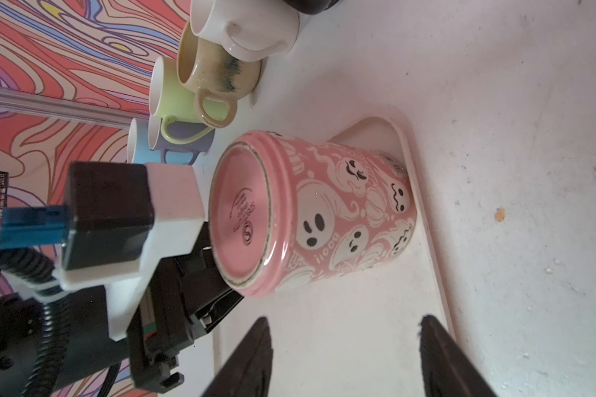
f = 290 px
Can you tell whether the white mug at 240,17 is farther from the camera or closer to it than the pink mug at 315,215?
farther
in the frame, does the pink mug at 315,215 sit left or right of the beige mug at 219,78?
right
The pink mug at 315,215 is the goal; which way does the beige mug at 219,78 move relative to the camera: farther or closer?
closer
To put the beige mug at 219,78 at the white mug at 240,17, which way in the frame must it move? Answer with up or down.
up
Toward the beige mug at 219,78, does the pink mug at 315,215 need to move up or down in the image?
up
